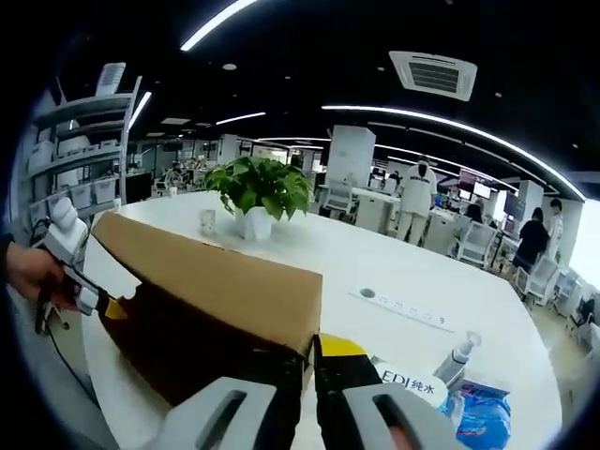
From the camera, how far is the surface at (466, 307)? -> 43.3 centimeters.
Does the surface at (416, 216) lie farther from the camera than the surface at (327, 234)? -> Yes.
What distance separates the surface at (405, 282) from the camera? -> 54.8 centimeters.
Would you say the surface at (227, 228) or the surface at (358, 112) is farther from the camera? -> The surface at (358, 112).
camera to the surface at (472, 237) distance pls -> 201.8 centimeters.
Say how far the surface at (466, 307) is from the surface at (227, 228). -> 92.2 centimeters.
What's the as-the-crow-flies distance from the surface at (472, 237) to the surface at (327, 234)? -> 241.7 centimeters.
